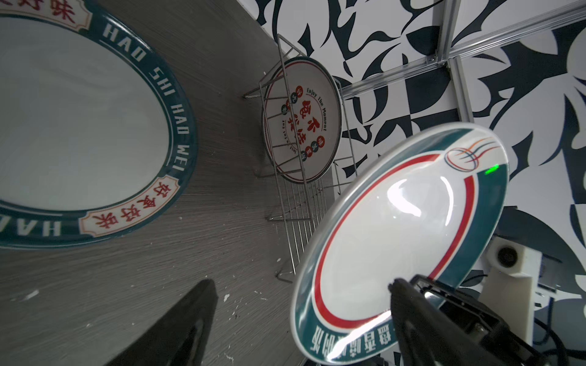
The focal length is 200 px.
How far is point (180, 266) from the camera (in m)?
0.250
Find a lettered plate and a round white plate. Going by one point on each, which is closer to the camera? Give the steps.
Lettered plate: at (412, 220), depth ≈ 17.5 cm
Round white plate: at (316, 125), depth ≈ 34.6 cm
Comparison: 17.5 < 34.6
Closer: lettered plate
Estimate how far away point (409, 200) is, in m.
0.163
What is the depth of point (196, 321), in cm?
8.5
